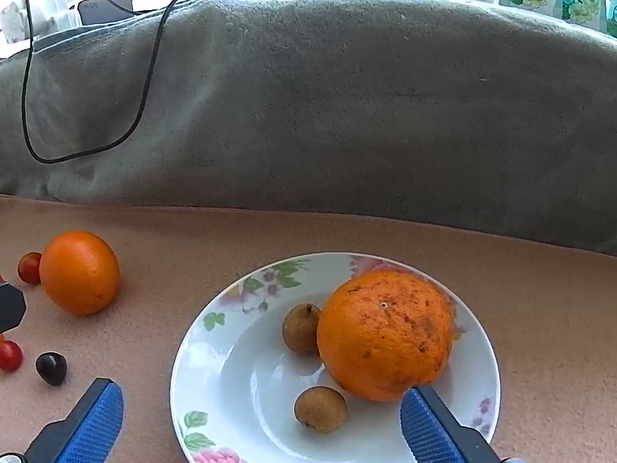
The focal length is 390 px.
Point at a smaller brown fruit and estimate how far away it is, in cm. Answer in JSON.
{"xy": [320, 407], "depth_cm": 18.8}
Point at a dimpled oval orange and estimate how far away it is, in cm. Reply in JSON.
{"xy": [387, 327], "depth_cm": 17.6}
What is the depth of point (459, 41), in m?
0.180
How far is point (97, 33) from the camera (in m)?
0.258
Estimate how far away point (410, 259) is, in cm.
27.1
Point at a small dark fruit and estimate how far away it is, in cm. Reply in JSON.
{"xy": [51, 365], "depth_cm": 23.9}
